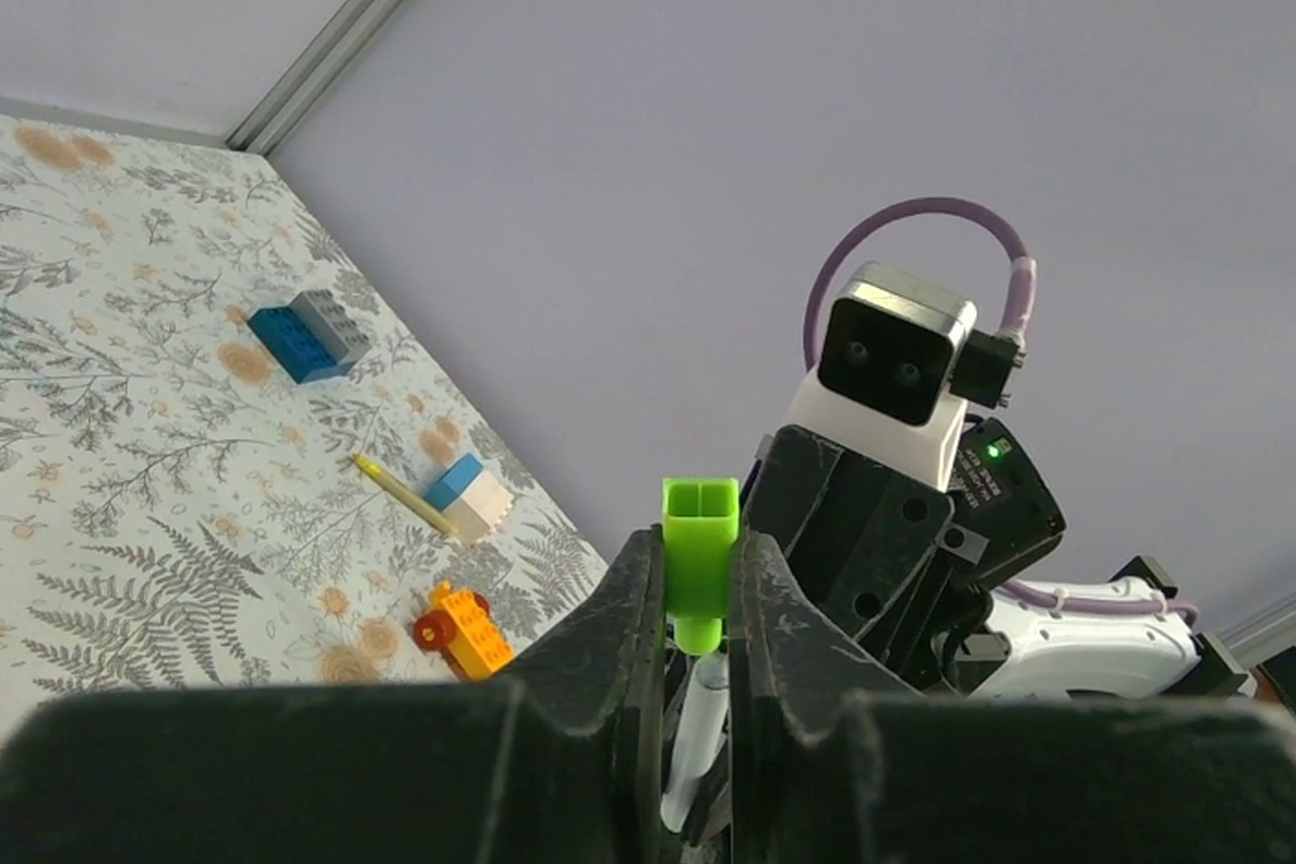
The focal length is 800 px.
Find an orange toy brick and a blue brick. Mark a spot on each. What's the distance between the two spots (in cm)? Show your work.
Orange toy brick: pixel (456, 628), depth ≈ 57.1 cm
Blue brick: pixel (462, 475), depth ≈ 68.9 cm
Offset across the image ≈ 11.2 cm
Depth offset = 68.9 - 57.1 = 11.8 cm
Total distance = √(offset across the image² + depth offset²) = √(11.2² + 11.8²) = 16.3 cm
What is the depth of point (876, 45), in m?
0.72
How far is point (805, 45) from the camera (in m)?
0.73
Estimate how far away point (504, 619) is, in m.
0.66
